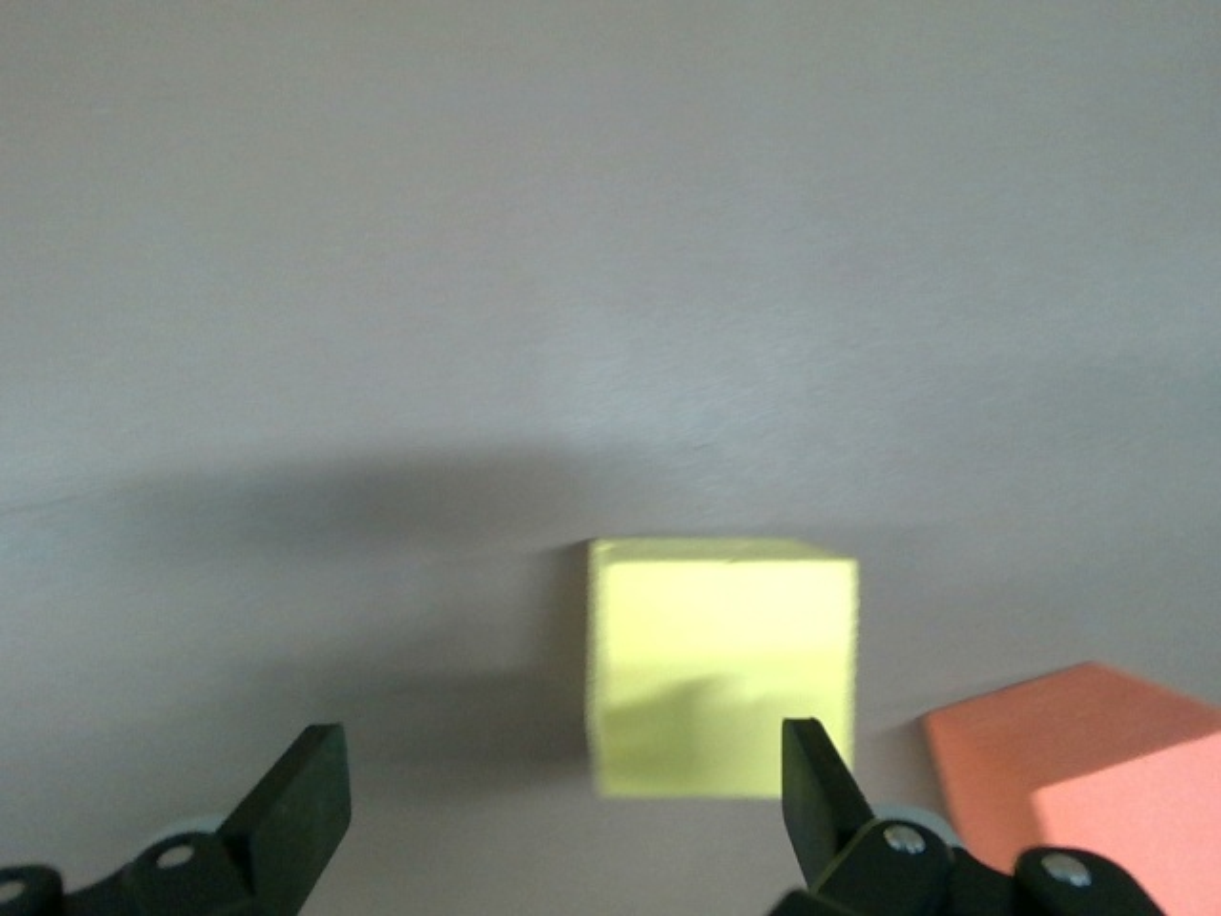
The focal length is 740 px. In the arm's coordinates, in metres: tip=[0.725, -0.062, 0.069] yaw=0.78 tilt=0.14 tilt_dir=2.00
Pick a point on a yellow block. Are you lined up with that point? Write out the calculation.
Yellow block: pixel (722, 640)
Going straight down, the gripper lands at: (569, 651)
Offset right in the image: about 0.039 m
Offset up in the image: about 0.015 m
Image right, in the arm's axes = (cos(yaw), sin(yaw)) = (cos(0.78), sin(0.78)) = (0.711, 0.703)
Image up, in the arm's axes = (-sin(yaw), cos(yaw)) = (-0.703, 0.711)
Move = offset right * image right + offset up * image up = 0.039 * (0.711, 0.703) + 0.015 * (-0.703, 0.711) = (0.017, 0.038) m
Goal = tip + move = (0.725, -0.062) + (0.017, 0.038) = (0.742, -0.024) m
Length of the move = sqrt(0.017^2 + 0.038^2) = 0.042 m
Lined up (within 0.02 m)? 0.042 >= 0.02, so no
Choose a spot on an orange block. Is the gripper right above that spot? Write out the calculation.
Orange block: pixel (1096, 758)
Going straight down, the gripper lands at: (569, 651)
Offset right in the image: about 0.139 m
Offset up in the image: about -0.021 m
Image right, in the arm's axes = (cos(yaw), sin(yaw)) = (cos(0.78), sin(0.78)) = (0.711, 0.703)
Image up, in the arm's axes = (-sin(yaw), cos(yaw)) = (-0.703, 0.711)
Move = offset right * image right + offset up * image up = 0.139 * (0.711, 0.703) + (-0.021) * (-0.703, 0.711) = (0.114, 0.083) m
Goal = tip + move = (0.725, -0.062) + (0.114, 0.083) = (0.839, 0.021) m
Length of the move = sqrt(0.114^2 + 0.083^2) = 0.141 m
Lined up (within 0.02 m)? 0.141 >= 0.02, so no
